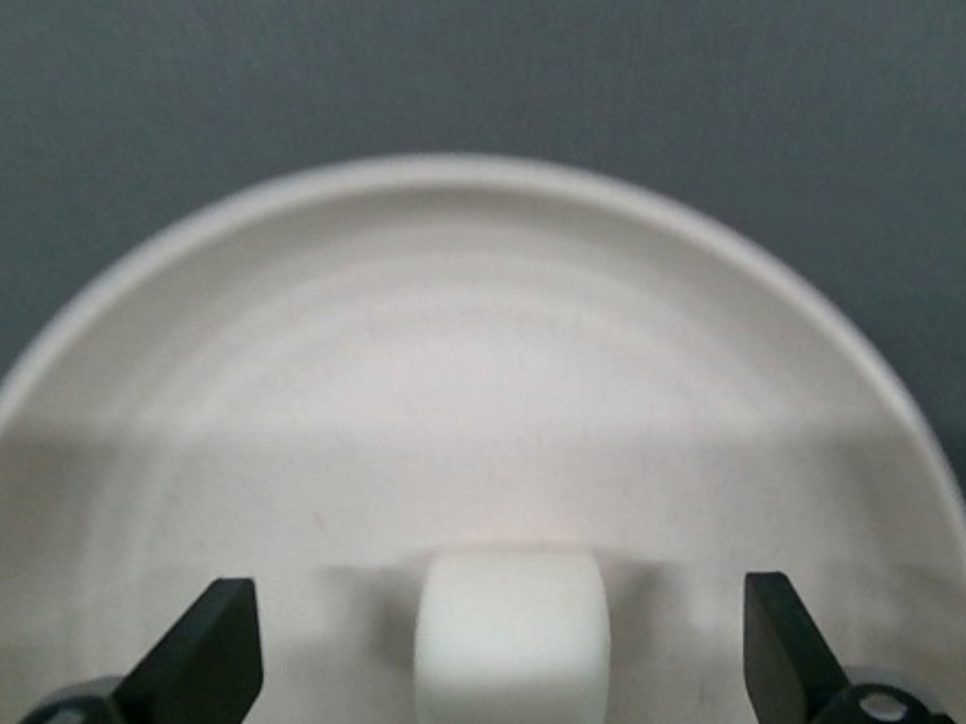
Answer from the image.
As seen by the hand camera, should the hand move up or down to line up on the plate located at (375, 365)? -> Up
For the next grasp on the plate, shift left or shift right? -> Left
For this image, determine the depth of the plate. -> Approximately 169 mm
